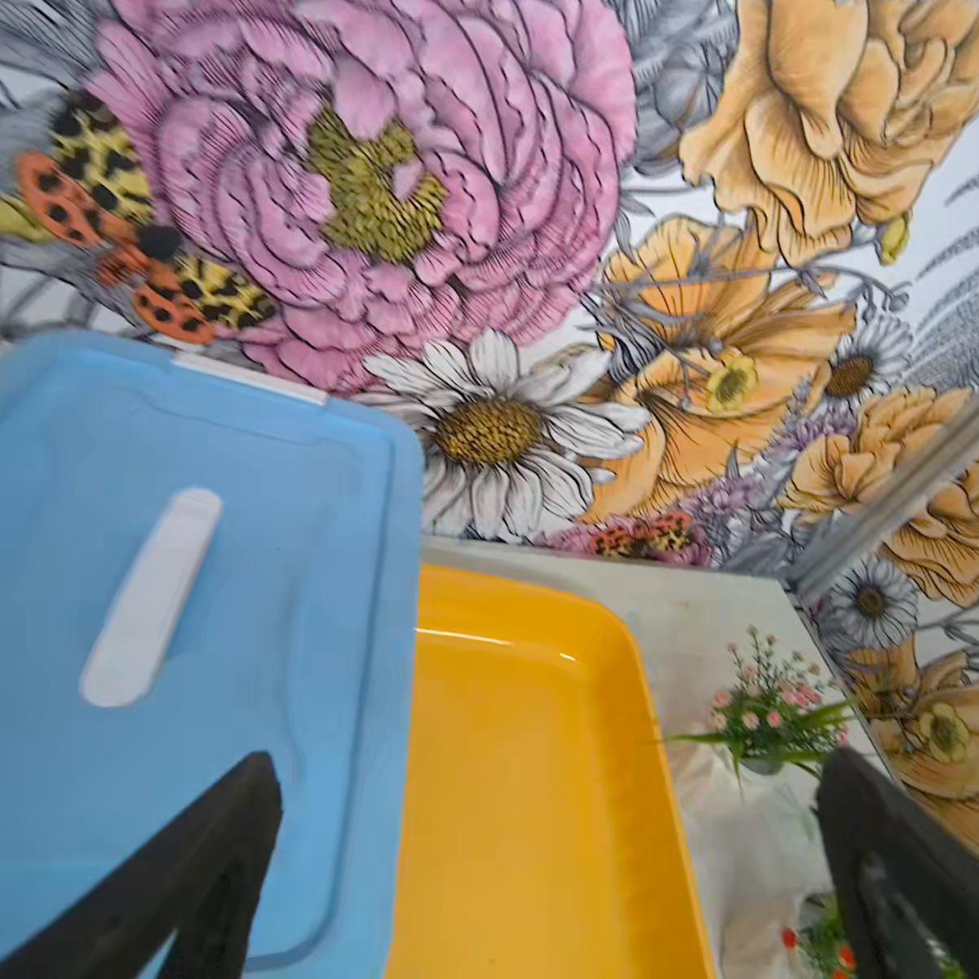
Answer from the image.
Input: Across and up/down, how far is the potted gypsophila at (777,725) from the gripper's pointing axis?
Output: 7.0 inches to the right, 11.1 inches down
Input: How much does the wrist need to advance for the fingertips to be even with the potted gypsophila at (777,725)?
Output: approx. 9.7 inches
